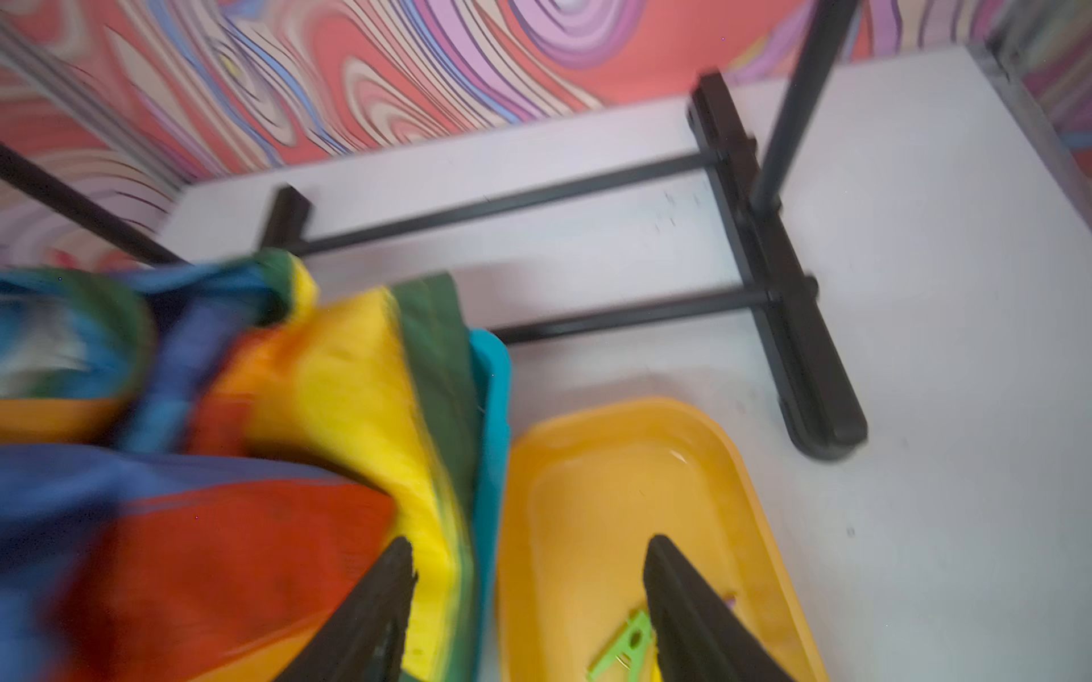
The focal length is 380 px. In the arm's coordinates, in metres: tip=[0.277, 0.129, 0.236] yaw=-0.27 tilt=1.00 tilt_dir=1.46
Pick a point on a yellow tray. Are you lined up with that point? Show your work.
Yellow tray: pixel (627, 472)
Where the gripper would land, going straight down: (599, 571)
Offset right in the image ≈ 0.028 m
Offset up in the image ≈ 0.064 m
Image right, in the arm's axes = (cos(yaw), sin(yaw)) = (cos(-0.27), sin(-0.27)) = (0.964, -0.267)
Image up, in the arm's axes = (-sin(yaw), cos(yaw)) = (0.267, 0.964)
Move = offset right × image right + offset up × image up = 0.028 × (0.964, -0.267) + 0.064 × (0.267, 0.964) = (0.044, 0.054) m
New position = tip + move = (0.277, 0.129) + (0.044, 0.054) = (0.321, 0.183) m
Distance to move = √(0.044² + 0.054²) = 0.070 m
Lined up (within 0.02 m)? 0.070 ≥ 0.02, so no
